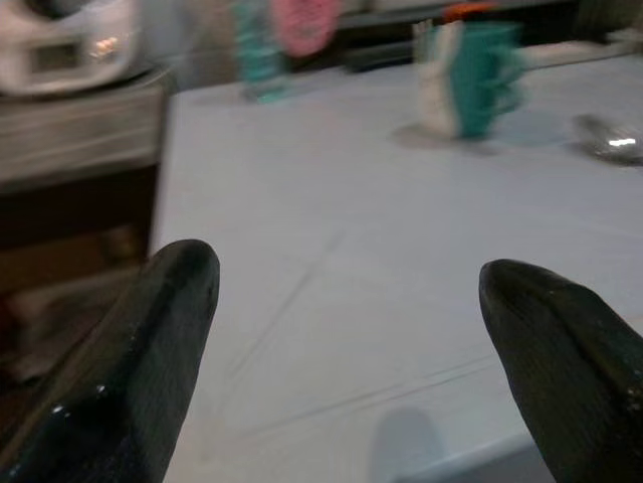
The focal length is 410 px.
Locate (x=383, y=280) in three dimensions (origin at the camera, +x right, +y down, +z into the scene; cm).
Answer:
(3.0, 2.1, 21.9)

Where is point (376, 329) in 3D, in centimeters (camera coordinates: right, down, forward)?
(2.3, 4.1, 18.8)

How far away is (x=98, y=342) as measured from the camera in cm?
6.1

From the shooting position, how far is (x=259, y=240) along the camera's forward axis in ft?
0.868

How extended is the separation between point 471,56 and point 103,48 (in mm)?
710

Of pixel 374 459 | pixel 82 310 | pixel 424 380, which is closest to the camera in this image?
pixel 374 459

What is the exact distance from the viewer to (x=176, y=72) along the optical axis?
1.025 metres

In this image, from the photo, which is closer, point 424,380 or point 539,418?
point 539,418

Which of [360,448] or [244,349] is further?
[244,349]

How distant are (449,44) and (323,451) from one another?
317 mm

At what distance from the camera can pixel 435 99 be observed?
364 millimetres

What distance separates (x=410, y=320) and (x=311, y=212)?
0.412 feet

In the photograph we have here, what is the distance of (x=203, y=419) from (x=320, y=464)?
49 mm

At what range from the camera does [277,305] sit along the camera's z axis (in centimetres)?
20.8

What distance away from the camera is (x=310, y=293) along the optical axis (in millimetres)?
215

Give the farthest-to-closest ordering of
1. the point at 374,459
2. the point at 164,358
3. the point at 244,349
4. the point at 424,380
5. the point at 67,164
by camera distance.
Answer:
the point at 67,164 → the point at 244,349 → the point at 424,380 → the point at 374,459 → the point at 164,358

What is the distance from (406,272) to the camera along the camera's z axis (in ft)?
0.732

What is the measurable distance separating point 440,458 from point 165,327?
4.38 inches

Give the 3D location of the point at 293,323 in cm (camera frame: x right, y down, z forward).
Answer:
(-1.6, 4.0, 19.6)

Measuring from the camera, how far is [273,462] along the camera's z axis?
0.138 meters

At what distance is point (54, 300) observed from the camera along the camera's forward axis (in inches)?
37.83

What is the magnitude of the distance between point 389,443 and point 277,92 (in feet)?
1.808

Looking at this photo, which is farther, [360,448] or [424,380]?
[424,380]
